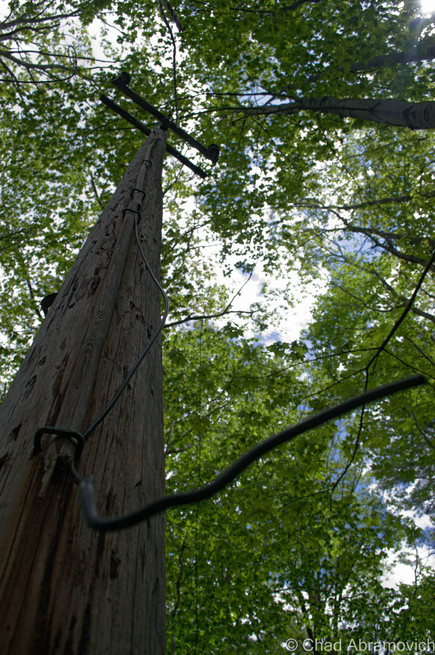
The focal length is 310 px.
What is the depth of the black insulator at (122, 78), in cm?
367.4
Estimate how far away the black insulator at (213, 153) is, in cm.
447.7
